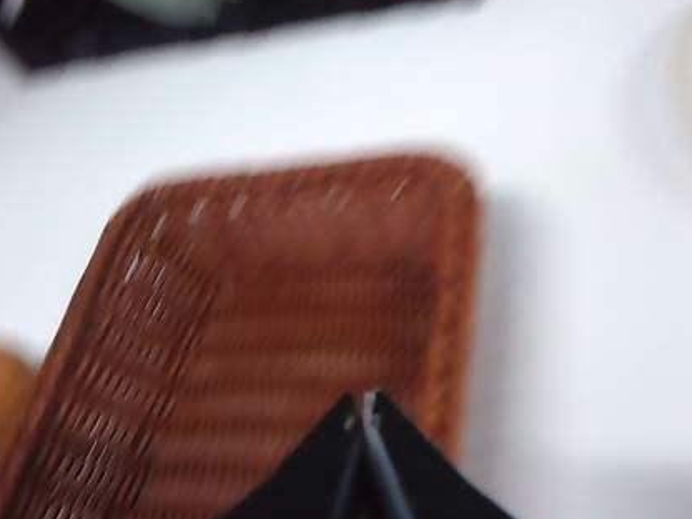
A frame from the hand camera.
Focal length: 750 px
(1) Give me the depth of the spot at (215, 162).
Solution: Around 49.5 cm
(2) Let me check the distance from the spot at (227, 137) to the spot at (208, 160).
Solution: Around 2.1 cm
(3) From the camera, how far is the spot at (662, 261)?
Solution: Around 33.5 cm
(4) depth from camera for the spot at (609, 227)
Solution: Around 35.7 cm
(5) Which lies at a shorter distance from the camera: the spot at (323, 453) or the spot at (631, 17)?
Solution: The spot at (323, 453)
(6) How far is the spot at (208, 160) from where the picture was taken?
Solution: Around 49.9 cm
